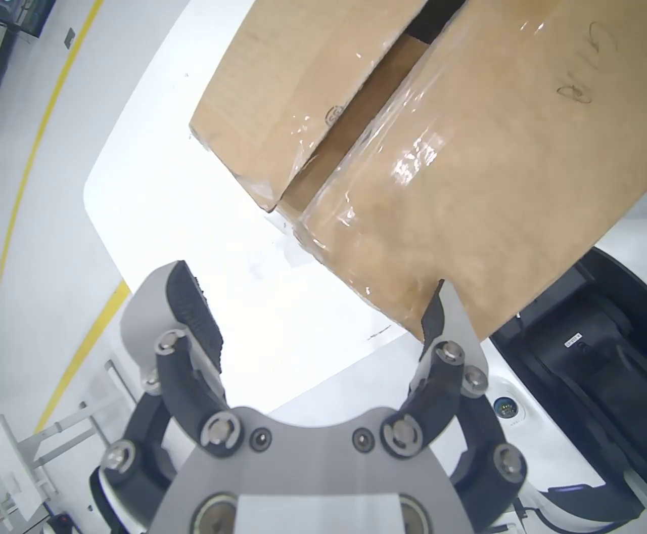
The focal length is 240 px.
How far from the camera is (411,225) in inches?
5.00

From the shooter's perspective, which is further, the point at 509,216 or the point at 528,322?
the point at 528,322

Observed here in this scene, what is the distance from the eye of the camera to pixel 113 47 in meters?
1.222

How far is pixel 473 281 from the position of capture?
0.124 metres

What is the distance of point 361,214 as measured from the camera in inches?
5.24

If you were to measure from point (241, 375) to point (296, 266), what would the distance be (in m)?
0.217

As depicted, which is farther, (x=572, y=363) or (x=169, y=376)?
(x=572, y=363)

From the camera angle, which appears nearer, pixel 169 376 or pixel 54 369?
pixel 169 376

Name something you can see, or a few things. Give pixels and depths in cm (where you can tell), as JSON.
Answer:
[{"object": "box", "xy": [455, 201], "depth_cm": 12.0}, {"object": "dark handwritten scrawl", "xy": [585, 70]}, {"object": "small round stamp", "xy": [332, 116], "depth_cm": 12.2}]

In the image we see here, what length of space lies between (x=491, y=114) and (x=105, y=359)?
221.1 centimetres

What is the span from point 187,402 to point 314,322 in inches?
11.09

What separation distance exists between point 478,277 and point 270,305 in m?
0.290

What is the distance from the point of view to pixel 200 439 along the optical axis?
2.42 inches

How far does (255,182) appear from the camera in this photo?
0.483ft

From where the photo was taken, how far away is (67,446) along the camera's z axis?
1.491 meters

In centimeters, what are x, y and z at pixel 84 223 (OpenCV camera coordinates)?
(-150.1, -30.1, 148.5)

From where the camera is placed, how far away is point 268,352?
1.242 ft

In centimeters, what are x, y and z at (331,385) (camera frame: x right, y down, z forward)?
(3.4, 24.0, 49.6)
